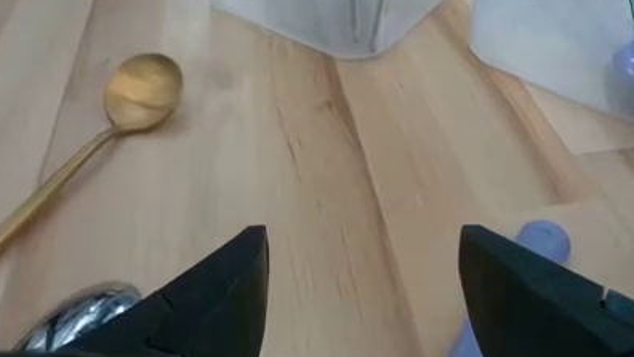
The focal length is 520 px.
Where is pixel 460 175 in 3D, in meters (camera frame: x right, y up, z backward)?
(0.061, 0.002, -0.222)

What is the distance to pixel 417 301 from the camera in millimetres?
182

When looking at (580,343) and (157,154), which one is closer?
(580,343)

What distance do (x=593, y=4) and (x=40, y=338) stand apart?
0.246 m

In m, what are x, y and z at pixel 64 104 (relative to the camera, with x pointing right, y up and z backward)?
(-0.122, 0.036, -0.251)

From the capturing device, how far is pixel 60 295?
0.182 m

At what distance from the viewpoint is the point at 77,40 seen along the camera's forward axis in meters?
0.288

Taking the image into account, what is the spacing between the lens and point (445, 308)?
180 millimetres

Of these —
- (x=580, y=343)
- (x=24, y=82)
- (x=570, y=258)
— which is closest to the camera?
(x=580, y=343)

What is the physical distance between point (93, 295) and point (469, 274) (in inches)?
5.26

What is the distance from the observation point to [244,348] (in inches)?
3.31

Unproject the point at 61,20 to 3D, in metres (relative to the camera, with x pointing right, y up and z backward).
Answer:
(-0.151, 0.094, -0.302)

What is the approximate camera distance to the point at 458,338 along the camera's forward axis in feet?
0.559

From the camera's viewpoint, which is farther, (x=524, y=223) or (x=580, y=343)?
(x=524, y=223)

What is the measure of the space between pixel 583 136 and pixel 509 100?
0.038 meters

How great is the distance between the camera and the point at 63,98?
9.97 inches

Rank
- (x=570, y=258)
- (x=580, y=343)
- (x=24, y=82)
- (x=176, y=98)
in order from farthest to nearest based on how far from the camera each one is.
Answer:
(x=24, y=82), (x=176, y=98), (x=570, y=258), (x=580, y=343)

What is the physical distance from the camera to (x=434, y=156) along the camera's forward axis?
22.9 cm

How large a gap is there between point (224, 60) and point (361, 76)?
2.89 inches

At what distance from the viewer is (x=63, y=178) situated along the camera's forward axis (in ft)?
0.700

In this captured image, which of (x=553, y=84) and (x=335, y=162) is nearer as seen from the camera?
(x=335, y=162)

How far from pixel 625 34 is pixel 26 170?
0.857ft

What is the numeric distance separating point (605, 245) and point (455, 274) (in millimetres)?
62
